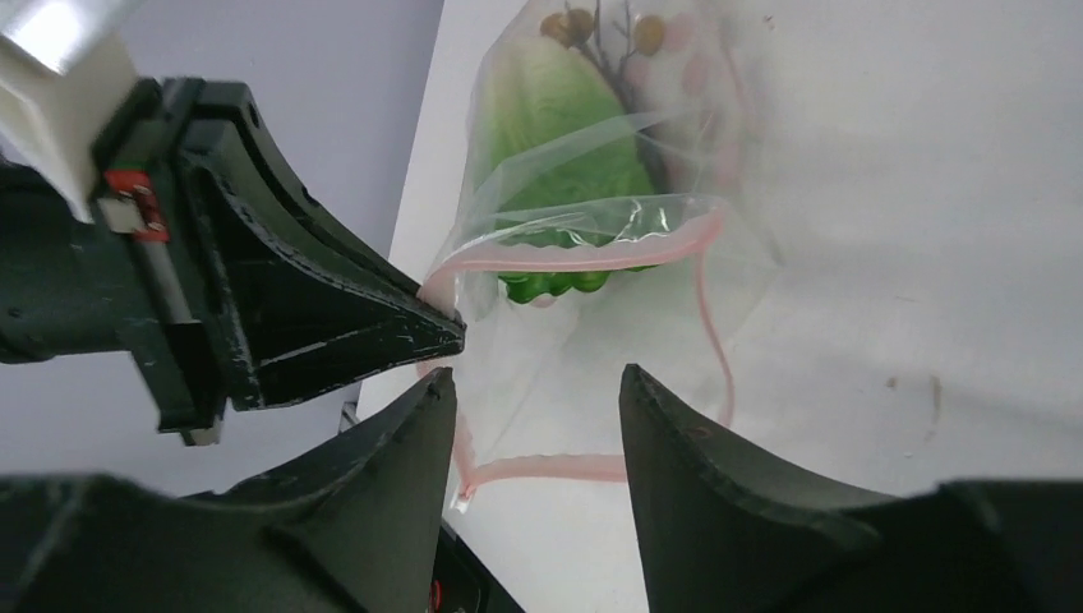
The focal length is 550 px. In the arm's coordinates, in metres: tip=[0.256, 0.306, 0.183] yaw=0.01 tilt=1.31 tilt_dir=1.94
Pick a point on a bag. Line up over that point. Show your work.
Bag: pixel (611, 256)
Spot straight below the gripper: (841, 405)
Offset right in the image ≈ -0.004 m
Offset up in the image ≈ 0.042 m
Image right, in the arm's axes = (cos(yaw), sin(yaw)) = (cos(0.01), sin(0.01)) = (1.000, 0.010)
Image up, in the arm's axes = (-sin(yaw), cos(yaw)) = (-0.010, 1.000)
Move = offset right × image right + offset up × image up = -0.004 × (1.000, 0.010) + 0.042 × (-0.010, 1.000) = (-0.004, 0.042) m
New position = tip + move = (0.256, 0.306) + (-0.004, 0.042) = (0.252, 0.348) m
Distance to move = √((-0.004)² + 0.042²) = 0.042 m
Lined up to begin with (within 0.02 m)? 0.042 ≥ 0.02, so no
